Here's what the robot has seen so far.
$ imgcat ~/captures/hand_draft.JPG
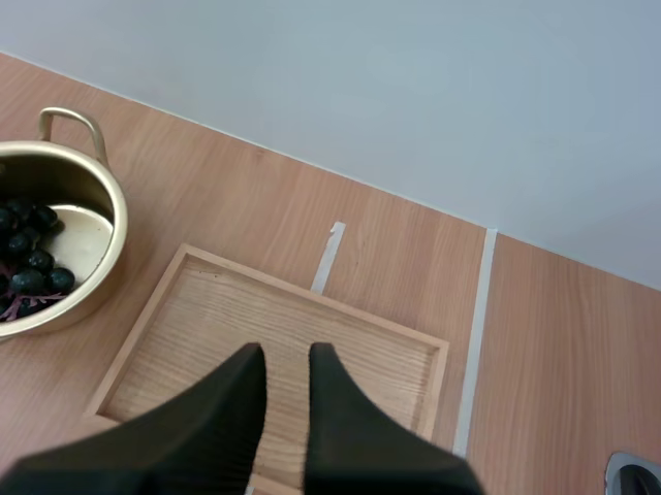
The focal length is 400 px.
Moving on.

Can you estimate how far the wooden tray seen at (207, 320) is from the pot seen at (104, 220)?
141mm
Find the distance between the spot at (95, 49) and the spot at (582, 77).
436mm
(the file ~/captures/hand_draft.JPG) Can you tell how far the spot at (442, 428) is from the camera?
354mm
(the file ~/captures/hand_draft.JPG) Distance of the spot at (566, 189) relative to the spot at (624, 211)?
58mm
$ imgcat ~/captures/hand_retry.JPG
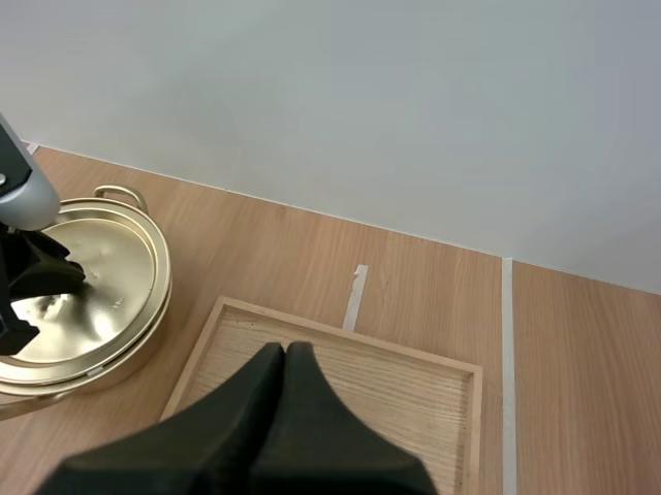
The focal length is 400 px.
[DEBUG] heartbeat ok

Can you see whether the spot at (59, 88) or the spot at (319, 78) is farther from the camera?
The spot at (59, 88)
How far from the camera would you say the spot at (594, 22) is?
258mm
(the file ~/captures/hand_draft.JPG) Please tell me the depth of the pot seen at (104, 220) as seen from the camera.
377mm
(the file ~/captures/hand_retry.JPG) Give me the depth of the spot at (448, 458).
339mm
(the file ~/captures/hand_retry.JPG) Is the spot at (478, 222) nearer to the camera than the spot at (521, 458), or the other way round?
The spot at (521, 458)
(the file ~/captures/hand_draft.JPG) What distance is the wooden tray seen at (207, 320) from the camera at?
354mm
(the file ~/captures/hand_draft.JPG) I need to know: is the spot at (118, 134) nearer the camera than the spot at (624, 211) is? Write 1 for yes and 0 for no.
0
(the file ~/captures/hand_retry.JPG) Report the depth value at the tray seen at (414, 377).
376mm
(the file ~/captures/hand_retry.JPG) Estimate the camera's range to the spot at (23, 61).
405mm
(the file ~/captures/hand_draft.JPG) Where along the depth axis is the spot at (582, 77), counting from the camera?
272mm
